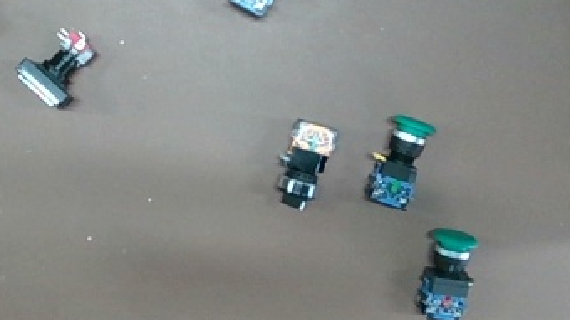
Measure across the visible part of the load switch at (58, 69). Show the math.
Actual span ≈ 6.6 cm
Opposite edges: (35, 93), (88, 39)
Span in pixels = √((88 − 35)² + (93 − 39)²) = 76 px
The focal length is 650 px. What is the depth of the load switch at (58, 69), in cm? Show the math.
Depth = focal length × actual span / span in pixels = 650 × 6.6 / 76 = 56.4 cm
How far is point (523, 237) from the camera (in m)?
0.589
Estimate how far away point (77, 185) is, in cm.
60.2
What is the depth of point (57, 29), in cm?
58.6
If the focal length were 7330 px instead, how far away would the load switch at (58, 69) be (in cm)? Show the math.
Depth = focal length × actual span / span in pixels = 7330 × 6.6 / 76 = 636.6 cm
